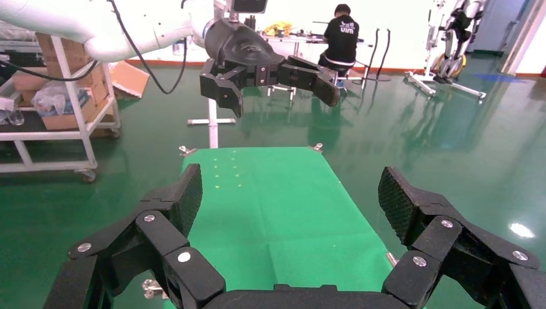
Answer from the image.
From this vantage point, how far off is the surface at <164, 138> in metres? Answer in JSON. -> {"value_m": 2.39}
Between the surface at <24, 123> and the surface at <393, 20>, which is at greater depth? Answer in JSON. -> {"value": "surface at <393, 20>"}
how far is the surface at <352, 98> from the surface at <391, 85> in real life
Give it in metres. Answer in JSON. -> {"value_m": 0.93}
